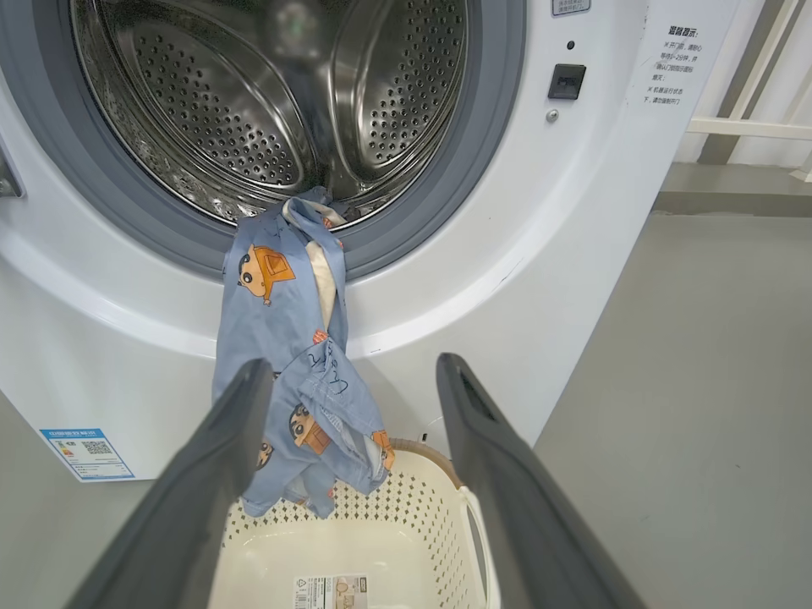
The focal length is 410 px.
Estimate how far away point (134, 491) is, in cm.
49.6
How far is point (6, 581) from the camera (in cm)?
41.0
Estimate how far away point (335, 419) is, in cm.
32.3
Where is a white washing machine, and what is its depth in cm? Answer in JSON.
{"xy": [79, 128], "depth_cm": 26.2}
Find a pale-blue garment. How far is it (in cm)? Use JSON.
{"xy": [271, 309], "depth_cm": 32.0}
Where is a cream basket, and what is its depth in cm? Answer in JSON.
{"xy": [395, 534], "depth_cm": 45.4}
